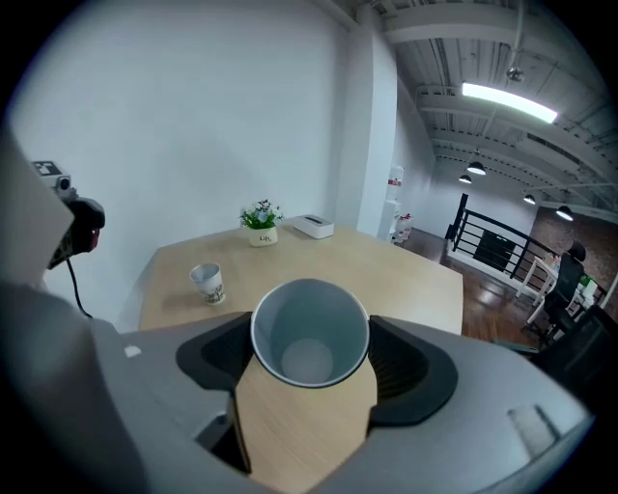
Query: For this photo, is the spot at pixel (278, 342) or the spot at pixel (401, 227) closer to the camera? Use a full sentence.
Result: Of the two, the spot at pixel (278, 342) and the spot at pixel (401, 227), the one nearest the camera is the spot at pixel (278, 342).
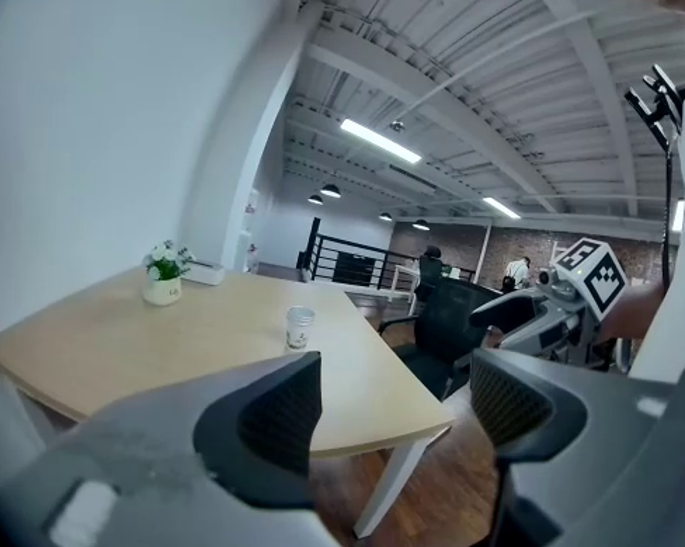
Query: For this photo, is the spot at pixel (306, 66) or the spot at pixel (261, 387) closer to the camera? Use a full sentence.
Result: Of the two, the spot at pixel (306, 66) and the spot at pixel (261, 387), the one nearest the camera is the spot at pixel (261, 387).
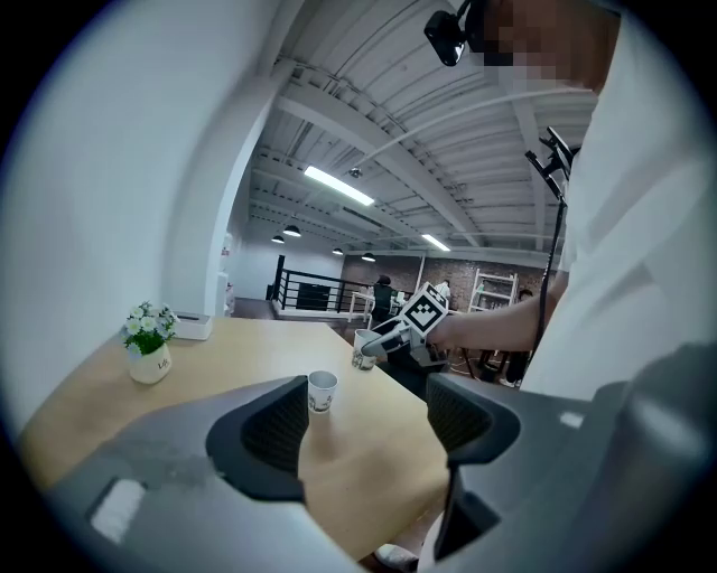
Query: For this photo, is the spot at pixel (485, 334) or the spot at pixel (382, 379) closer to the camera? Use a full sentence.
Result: Of the two, the spot at pixel (485, 334) and the spot at pixel (382, 379), the one nearest the camera is the spot at pixel (485, 334).
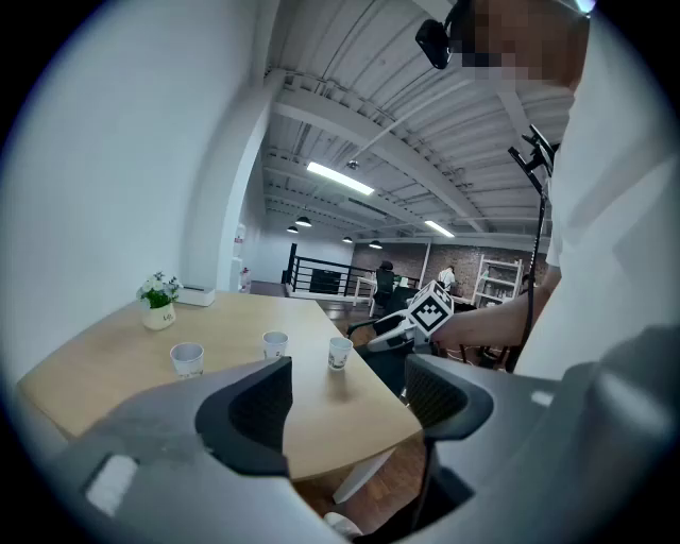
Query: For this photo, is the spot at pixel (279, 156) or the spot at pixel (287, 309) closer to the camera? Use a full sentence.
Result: Of the two, the spot at pixel (279, 156) and the spot at pixel (287, 309), the one nearest the camera is the spot at pixel (287, 309).
